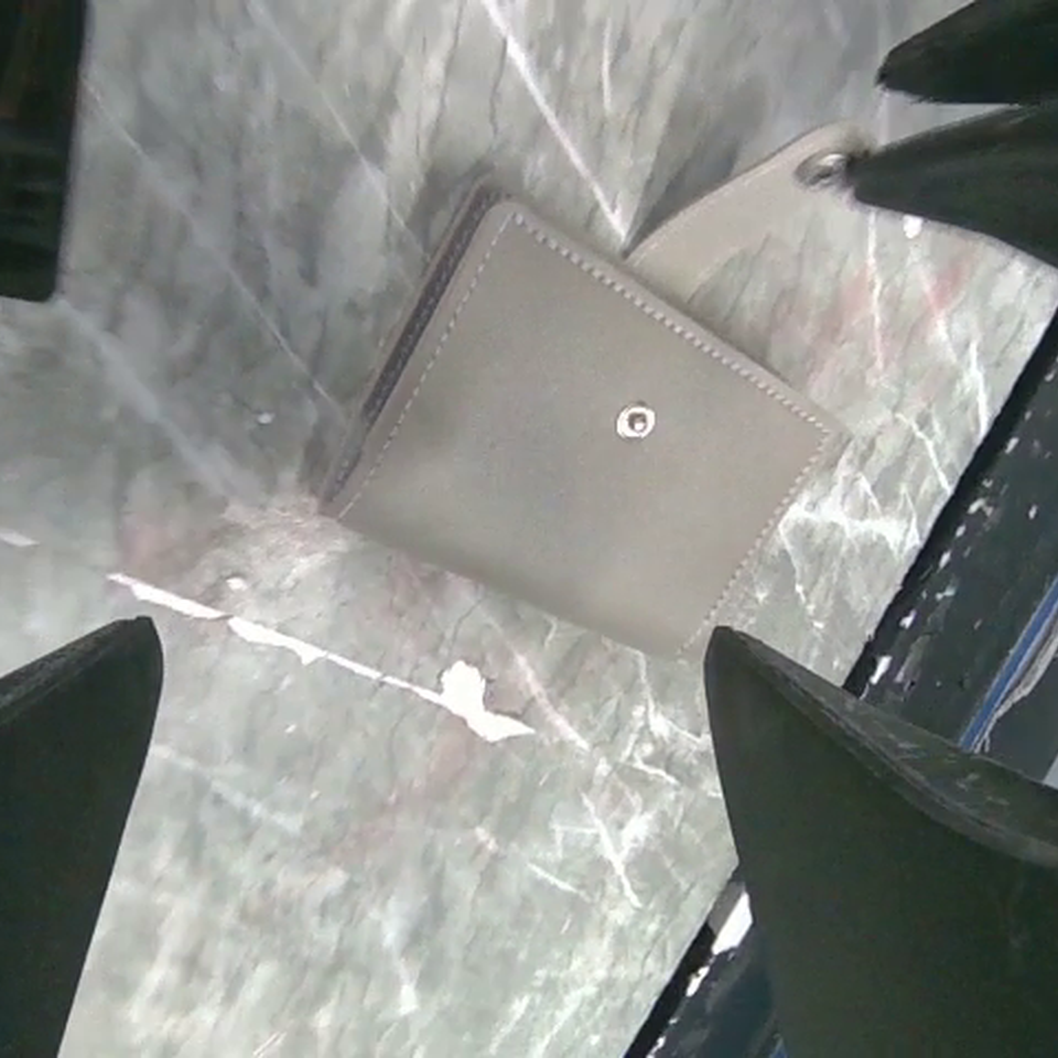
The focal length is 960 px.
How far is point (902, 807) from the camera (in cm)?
8.3
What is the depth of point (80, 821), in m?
0.119
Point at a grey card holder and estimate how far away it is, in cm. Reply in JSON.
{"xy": [585, 452], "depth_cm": 21.2}
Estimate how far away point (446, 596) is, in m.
0.230
